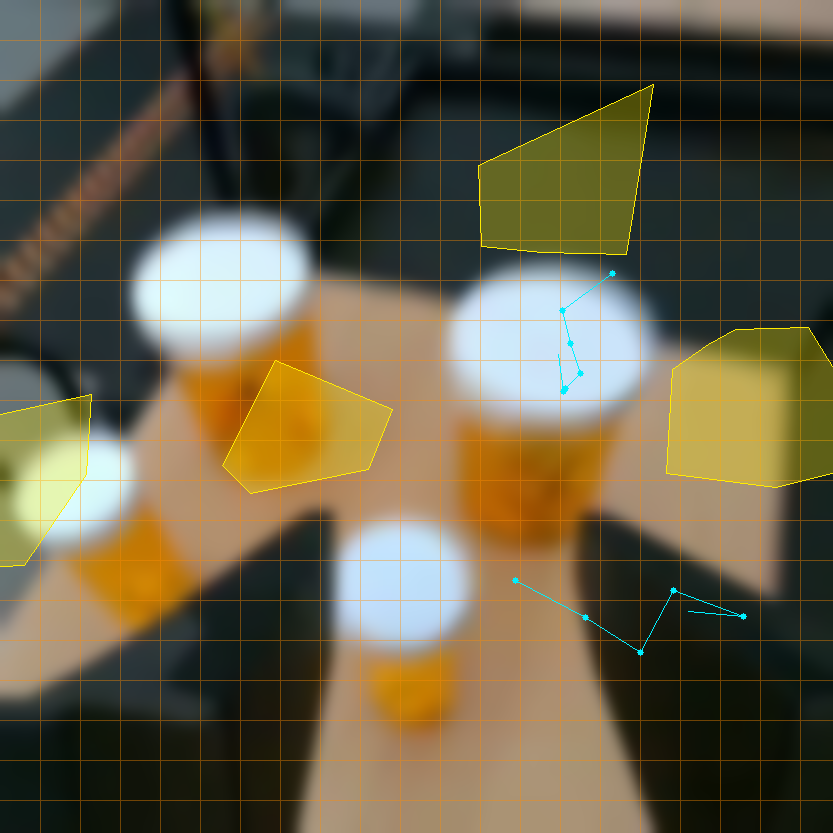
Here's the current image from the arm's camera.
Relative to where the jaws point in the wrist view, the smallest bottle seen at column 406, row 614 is 0.026 m down.
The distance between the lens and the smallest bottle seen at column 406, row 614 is 0.140 m.
